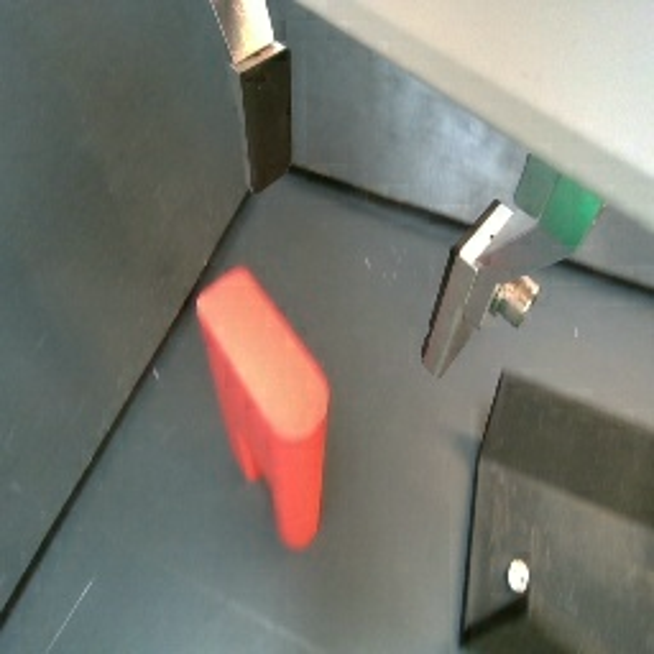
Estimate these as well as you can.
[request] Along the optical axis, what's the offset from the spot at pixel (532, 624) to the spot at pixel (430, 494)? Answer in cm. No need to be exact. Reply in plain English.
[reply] By about 9 centimetres.
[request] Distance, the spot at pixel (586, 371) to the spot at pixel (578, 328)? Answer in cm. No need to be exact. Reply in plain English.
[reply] Looks like 3 centimetres.
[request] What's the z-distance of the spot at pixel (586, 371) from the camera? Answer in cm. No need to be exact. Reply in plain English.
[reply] 27 centimetres from the camera.
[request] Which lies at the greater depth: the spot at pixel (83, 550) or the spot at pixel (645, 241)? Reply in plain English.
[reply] It would be the spot at pixel (645, 241).
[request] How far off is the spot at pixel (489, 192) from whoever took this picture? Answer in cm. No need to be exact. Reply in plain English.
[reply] That's 32 centimetres.
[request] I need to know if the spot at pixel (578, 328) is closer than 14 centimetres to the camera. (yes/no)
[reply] no
